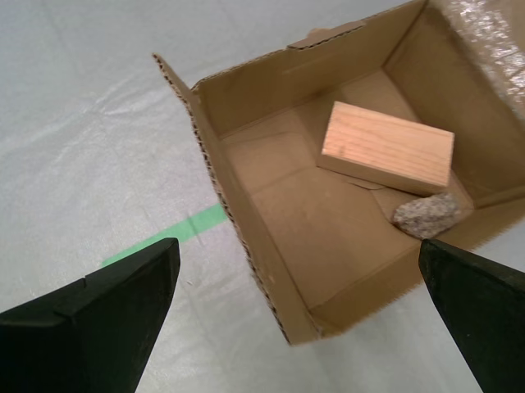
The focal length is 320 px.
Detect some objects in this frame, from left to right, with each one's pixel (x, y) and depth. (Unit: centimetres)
- green tape strip: [205, 219]; 32.3 cm
- cardboard box: [325, 252]; 31.9 cm
- wooden block: [388, 151]; 30.8 cm
- gray stone: [429, 217]; 31.1 cm
- clear bubble wrap: [494, 30]; 25.5 cm

